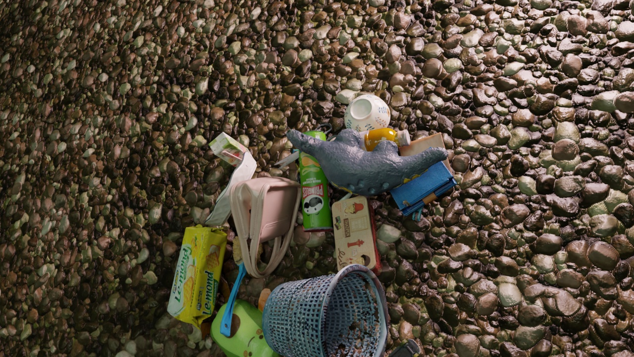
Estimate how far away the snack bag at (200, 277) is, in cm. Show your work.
Edges: (208, 227), (187, 323)
Actual span parallel to the image plane ≈ 23.9 cm
Span in pixels = √((208 − 187)² + (323 − 227)²) = 98 px
Focal length ≈ 450 px
Distance = focal length × actual span / span in pixels = 450 × 23.9 / 98 = 109.7 cm
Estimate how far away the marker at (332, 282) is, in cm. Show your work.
Edges: (300, 281), (360, 280)
Actual span parallel to the image plane ≈ 13.5 cm
Span in pixels = √((360 − 300)² + (281 − 280)²) = 60 px
Distance = focal length × actual span / span in pixels = 450 × 13.5 / 60 = 101.2 cm
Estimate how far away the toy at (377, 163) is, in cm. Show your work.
Edges: (289, 130), (440, 161)
Actual span parallel to the image plane ≈ 33.8 cm
Span in pixels = √((440 − 289)² + (161 − 130)²) = 154 px
Distance = focal length × actual span / span in pixels = 450 × 33.8 / 154 = 98.8 cm
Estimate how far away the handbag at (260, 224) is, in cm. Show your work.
Edges: (265, 177), (265, 277)
Actual span parallel to the image plane ≈ 22.9 cm
Span in pixels = 277 − 177 = 100 px
Distance = focal length × actual span / span in pixels = 450 × 22.9 / 100 = 103.0 cm
